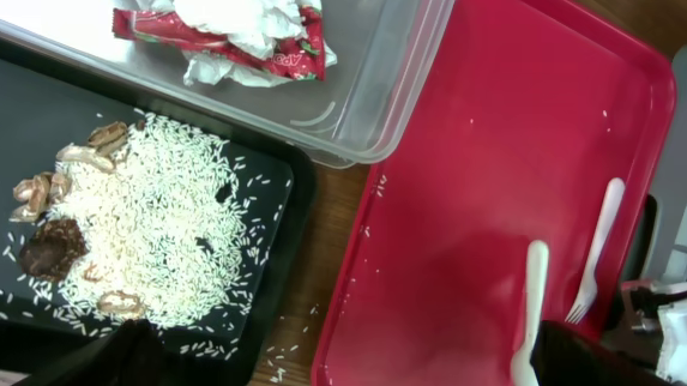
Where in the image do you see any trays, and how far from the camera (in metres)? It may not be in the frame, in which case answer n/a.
(378, 333), 0.34 m
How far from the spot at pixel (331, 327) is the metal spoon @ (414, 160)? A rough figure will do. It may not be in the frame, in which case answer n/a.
n/a
